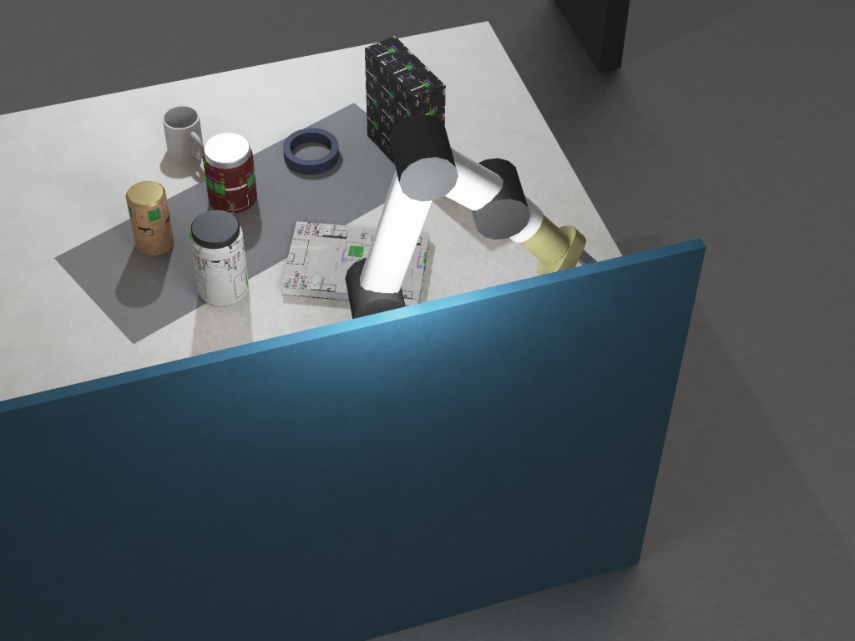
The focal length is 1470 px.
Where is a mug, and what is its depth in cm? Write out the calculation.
Pixel: (183, 133)
Edge pixels: (179, 105), (187, 161)
Size in pixels = sqrt((187 - 179)**2 + (161 - 105)**2) = 57 px
Physical size ~ 10.3 cm
Depth = focal length * physical size / size in pixels = 1470 * 10.3 / 57 = 265.6 cm
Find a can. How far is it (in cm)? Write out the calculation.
Pixel: (149, 218)
Edge pixels: (143, 181), (156, 256)
Size in pixels = sqrt((156 - 143)**2 + (256 - 181)**2) = 76 px
Physical size ~ 13.2 cm
Depth = focal length * physical size / size in pixels = 1470 * 13.2 / 76 = 255.3 cm
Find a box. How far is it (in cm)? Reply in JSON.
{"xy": [398, 90], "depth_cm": 253.3}
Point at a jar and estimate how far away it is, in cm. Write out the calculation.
Pixel: (219, 258)
Edge pixels: (212, 210), (226, 304)
Size in pixels = sqrt((226 - 212)**2 + (304 - 210)**2) = 95 px
Physical size ~ 16.1 cm
Depth = focal length * physical size / size in pixels = 1470 * 16.1 / 95 = 249.1 cm
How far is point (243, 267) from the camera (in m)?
2.410
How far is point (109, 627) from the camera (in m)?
2.450
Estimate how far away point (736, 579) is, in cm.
284.5
